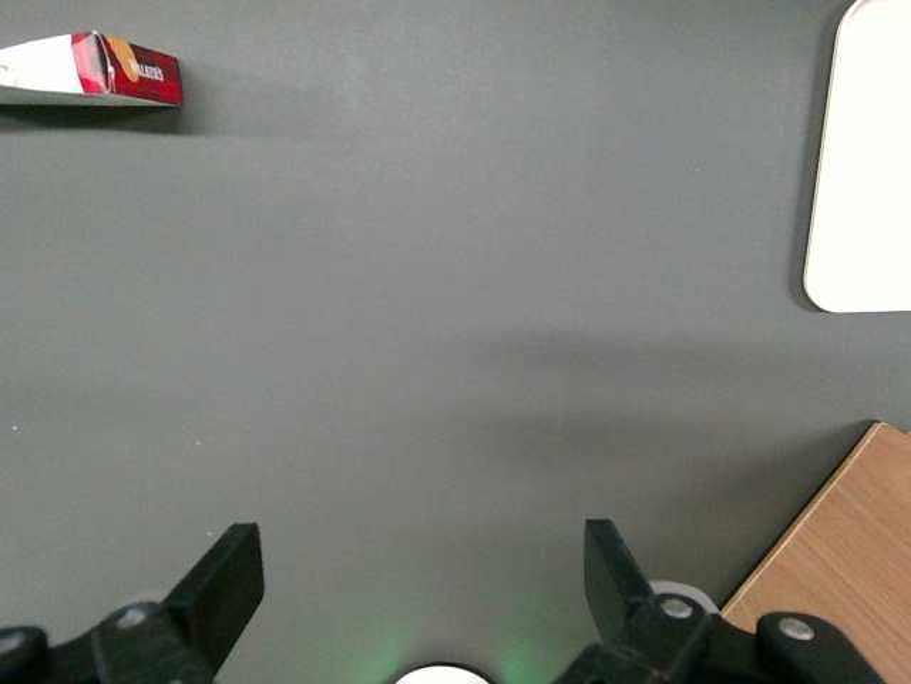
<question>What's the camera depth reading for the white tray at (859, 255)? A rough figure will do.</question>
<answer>50 cm</answer>
